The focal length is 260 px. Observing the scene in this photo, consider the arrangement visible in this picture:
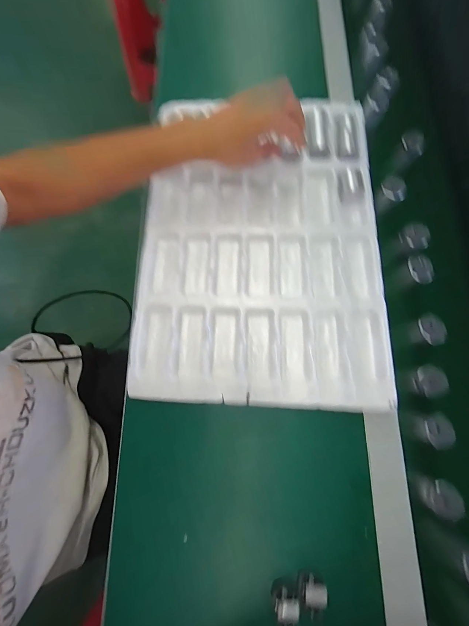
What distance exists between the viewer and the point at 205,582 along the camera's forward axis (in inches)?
13.49

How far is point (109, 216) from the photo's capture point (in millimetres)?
1278

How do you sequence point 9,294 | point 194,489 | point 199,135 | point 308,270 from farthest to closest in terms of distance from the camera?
1. point 9,294
2. point 194,489
3. point 308,270
4. point 199,135

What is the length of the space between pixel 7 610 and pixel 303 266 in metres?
0.470

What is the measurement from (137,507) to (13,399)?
27.4 centimetres

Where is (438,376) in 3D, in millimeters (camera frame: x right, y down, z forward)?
(234, 73, 296)

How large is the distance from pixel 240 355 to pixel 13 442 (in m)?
0.261

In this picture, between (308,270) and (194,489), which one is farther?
(194,489)

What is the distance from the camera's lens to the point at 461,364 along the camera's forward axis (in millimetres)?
786

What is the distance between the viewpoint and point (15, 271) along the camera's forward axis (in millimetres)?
1263

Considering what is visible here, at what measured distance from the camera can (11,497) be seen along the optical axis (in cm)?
26.6

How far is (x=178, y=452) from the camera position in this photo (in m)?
0.458

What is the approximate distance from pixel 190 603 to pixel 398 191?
618mm

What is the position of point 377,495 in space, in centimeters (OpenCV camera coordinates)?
(18.7, 23.8, 33.5)

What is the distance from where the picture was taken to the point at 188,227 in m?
0.372

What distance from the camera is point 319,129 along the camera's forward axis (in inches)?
15.28

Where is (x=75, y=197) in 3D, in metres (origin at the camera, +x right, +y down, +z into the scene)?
(-0.198, -0.144, 0.320)

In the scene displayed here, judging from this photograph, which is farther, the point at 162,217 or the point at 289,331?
the point at 162,217

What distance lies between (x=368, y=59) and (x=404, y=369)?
856mm

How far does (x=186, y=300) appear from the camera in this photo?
0.340 meters

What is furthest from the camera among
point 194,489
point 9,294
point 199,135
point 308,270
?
point 9,294

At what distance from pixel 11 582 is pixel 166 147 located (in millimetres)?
477

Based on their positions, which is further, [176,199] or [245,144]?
[176,199]
